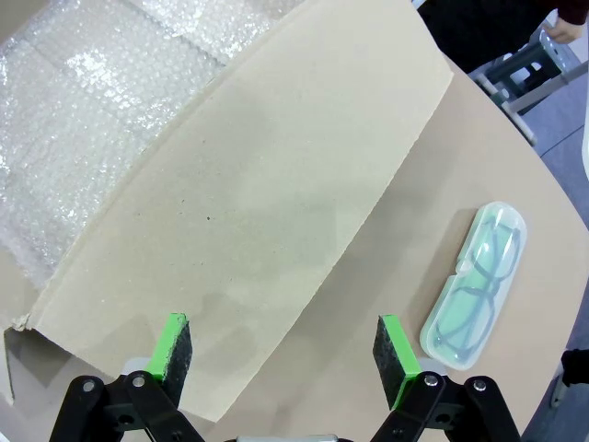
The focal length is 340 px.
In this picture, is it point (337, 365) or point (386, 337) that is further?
point (337, 365)

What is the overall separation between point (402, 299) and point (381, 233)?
0.174 ft

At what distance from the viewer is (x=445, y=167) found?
0.26m

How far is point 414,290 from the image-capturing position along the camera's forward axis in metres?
0.24

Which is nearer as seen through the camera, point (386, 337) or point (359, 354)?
point (386, 337)

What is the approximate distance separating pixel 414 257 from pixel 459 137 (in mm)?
117

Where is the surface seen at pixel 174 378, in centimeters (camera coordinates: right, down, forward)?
(-4.0, 5.1, 10.3)

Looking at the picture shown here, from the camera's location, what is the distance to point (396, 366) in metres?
0.11

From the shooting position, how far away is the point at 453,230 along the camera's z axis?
0.25 meters

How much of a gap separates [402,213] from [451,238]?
0.150ft

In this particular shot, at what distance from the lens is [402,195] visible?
0.831 ft

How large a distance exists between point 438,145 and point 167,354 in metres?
0.26

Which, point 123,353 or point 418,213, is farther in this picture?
point 418,213

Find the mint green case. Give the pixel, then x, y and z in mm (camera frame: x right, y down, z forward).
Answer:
[474, 285], at (149, 44, 241)

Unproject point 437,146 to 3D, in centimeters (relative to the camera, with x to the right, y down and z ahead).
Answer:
(12.6, -7.2, 26.1)

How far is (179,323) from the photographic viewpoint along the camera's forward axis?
0.403 feet

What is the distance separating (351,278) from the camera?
0.803ft

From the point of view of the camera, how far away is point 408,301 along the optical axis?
24.0cm
